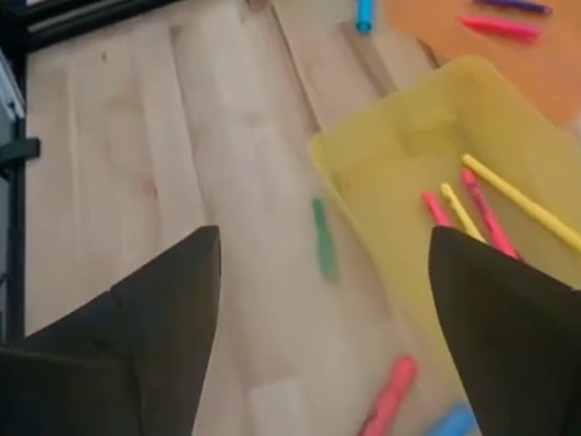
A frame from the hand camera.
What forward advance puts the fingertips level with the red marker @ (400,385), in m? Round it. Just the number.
0.21

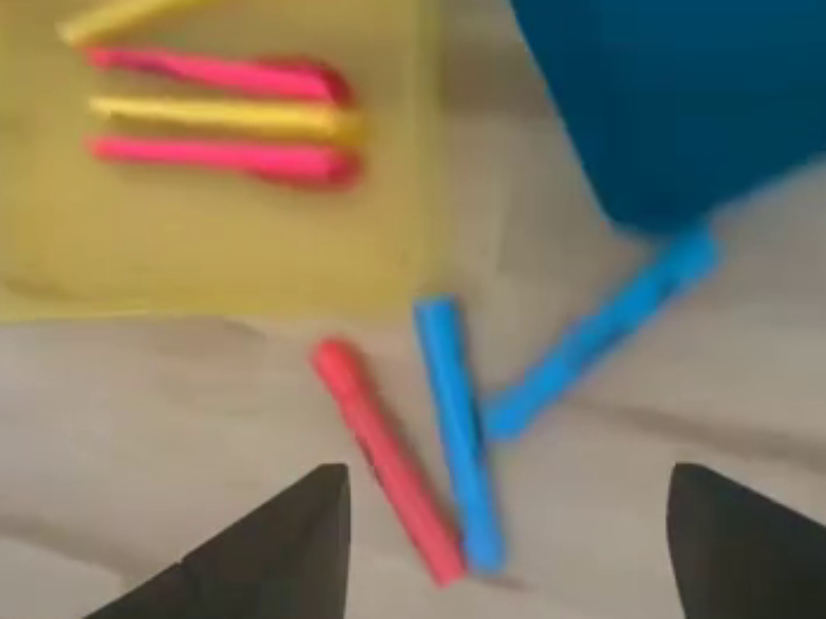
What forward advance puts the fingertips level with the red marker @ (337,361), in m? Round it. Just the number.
0.23

